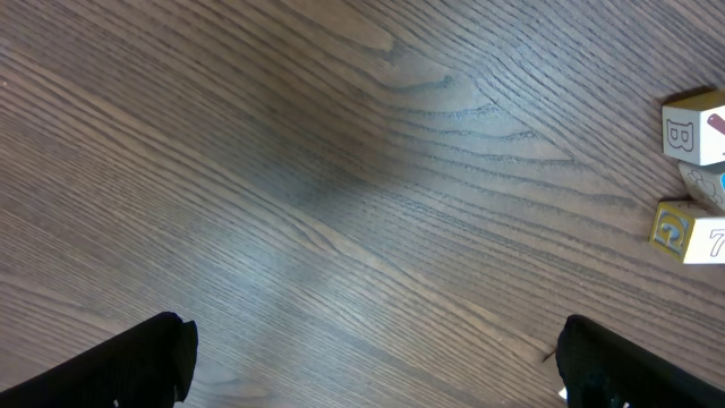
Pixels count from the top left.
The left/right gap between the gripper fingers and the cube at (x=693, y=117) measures 17.5cm right.
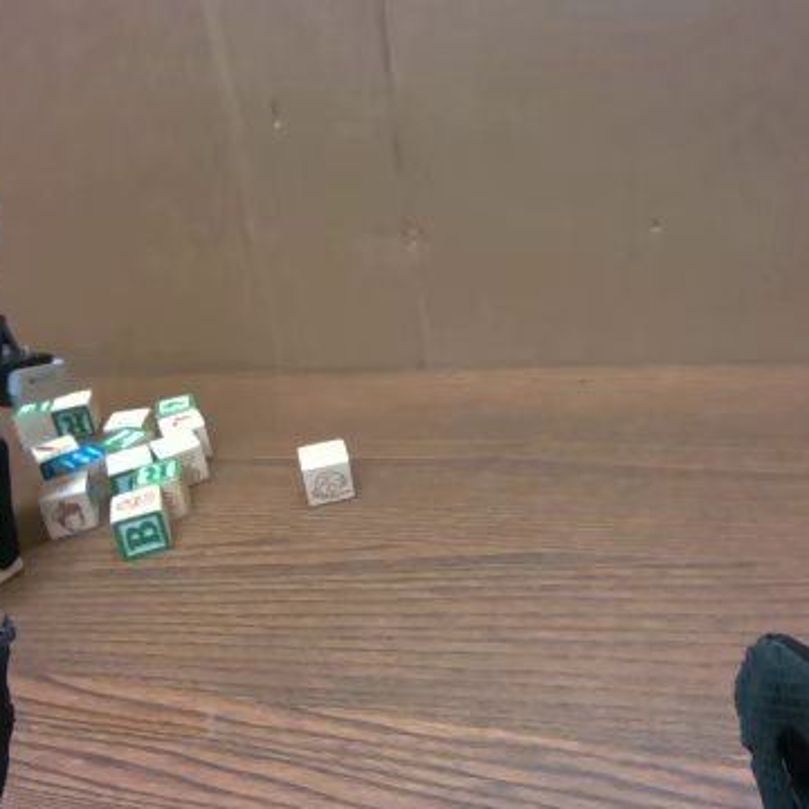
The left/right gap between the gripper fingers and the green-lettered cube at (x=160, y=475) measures 15.3cm left.
